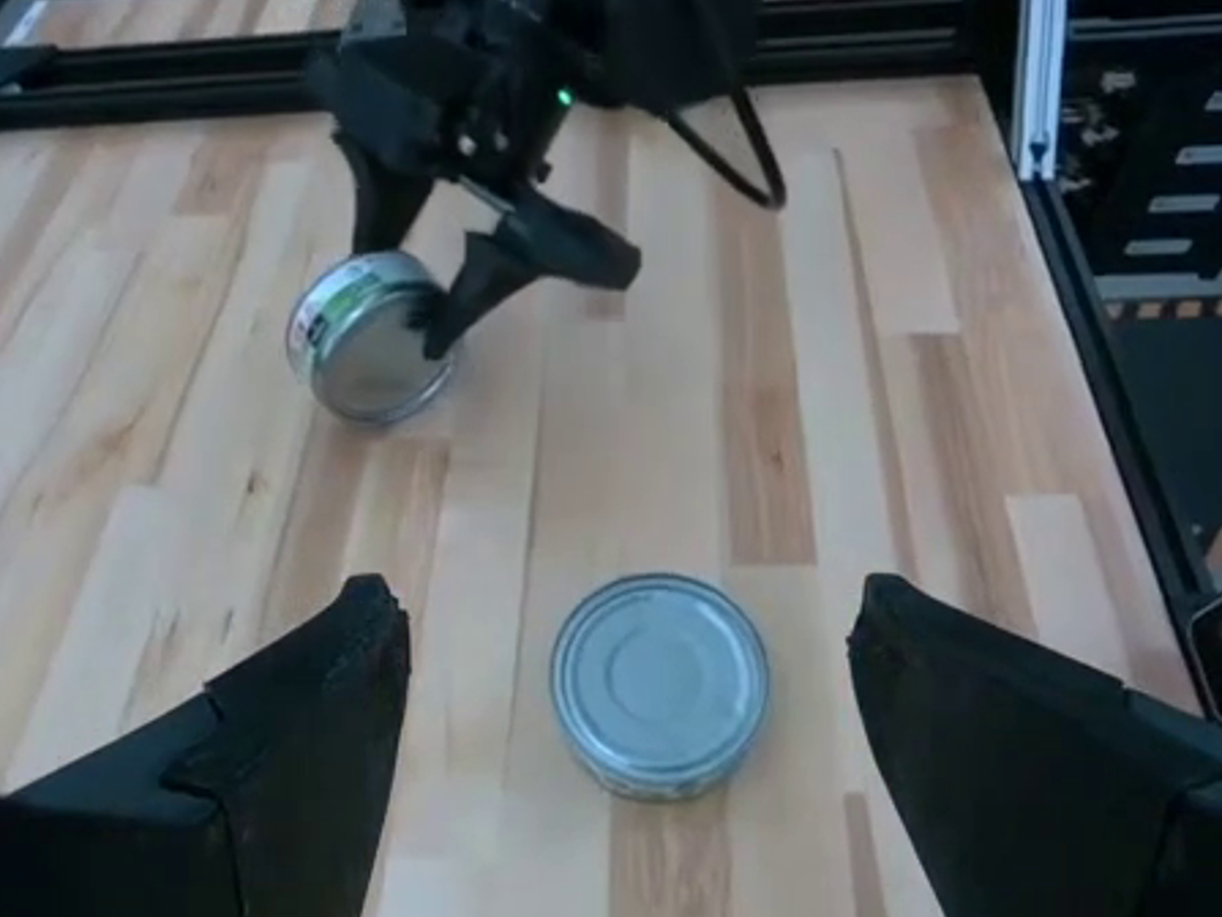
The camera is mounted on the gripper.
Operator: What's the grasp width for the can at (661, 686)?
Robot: Just about 8.5 cm.
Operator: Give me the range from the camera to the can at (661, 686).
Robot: About 34.5 cm from the camera.
